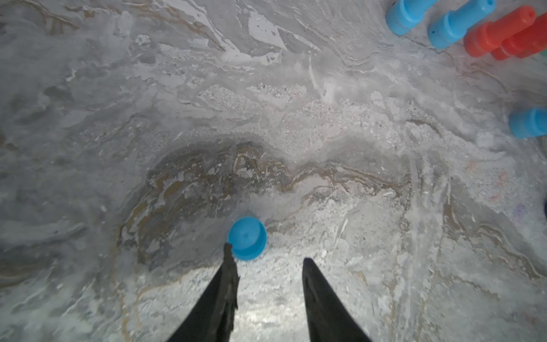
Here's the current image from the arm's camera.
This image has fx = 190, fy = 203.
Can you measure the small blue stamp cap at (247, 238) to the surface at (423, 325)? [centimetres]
15.8
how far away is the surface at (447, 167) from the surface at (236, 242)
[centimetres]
19.5
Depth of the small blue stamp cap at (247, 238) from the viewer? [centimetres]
12.9
